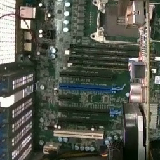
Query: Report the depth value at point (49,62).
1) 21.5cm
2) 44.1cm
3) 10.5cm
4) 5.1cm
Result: 2
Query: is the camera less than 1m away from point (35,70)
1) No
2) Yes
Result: 2
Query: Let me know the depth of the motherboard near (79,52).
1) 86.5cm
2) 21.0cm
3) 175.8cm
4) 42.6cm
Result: 4
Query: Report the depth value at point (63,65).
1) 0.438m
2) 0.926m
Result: 1
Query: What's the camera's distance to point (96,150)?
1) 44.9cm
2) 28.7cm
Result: 1
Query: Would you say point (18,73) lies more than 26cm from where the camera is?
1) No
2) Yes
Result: 2
